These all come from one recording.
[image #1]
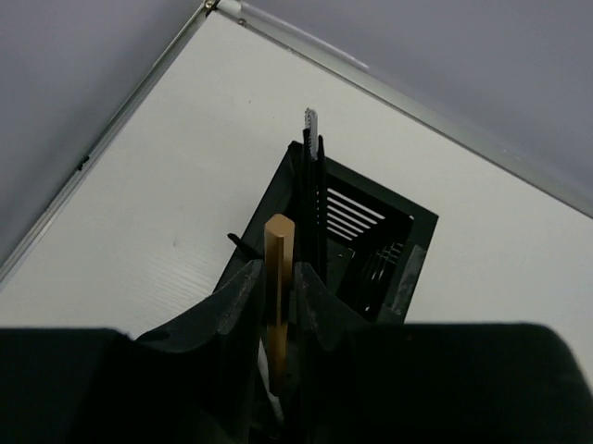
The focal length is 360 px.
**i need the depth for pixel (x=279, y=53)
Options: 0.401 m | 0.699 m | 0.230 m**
0.401 m

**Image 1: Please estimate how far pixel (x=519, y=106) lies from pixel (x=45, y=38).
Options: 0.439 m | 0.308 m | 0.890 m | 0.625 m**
0.439 m

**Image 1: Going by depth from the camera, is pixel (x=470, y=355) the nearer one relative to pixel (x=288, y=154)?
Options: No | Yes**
Yes

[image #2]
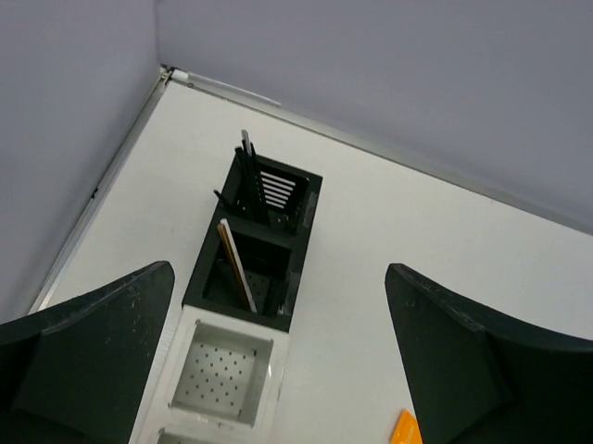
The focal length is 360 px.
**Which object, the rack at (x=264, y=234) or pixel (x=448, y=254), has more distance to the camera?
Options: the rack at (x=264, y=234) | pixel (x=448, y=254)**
pixel (x=448, y=254)

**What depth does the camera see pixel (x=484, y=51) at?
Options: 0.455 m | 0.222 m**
0.455 m

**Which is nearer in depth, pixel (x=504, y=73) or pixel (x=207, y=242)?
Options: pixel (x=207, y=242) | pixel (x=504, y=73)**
pixel (x=207, y=242)

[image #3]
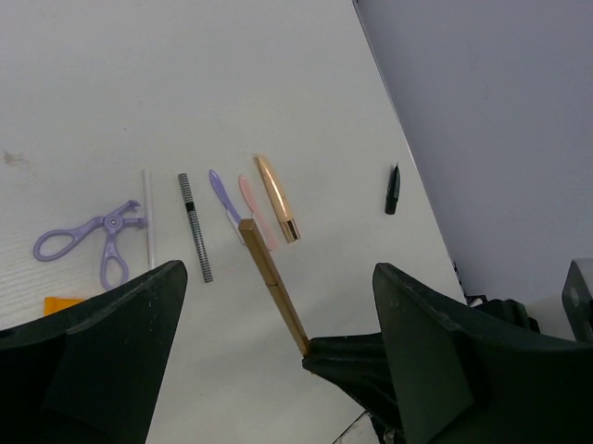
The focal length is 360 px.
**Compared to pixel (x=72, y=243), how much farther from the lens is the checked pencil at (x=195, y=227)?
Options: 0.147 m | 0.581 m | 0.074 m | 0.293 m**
0.074 m

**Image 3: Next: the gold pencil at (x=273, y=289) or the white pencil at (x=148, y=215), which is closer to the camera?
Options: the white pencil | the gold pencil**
the gold pencil

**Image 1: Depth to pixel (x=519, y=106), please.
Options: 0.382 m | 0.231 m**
0.382 m

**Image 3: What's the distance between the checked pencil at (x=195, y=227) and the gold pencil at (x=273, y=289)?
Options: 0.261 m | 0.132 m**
0.261 m

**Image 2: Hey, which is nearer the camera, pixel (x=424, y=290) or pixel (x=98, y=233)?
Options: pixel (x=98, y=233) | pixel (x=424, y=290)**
pixel (x=424, y=290)

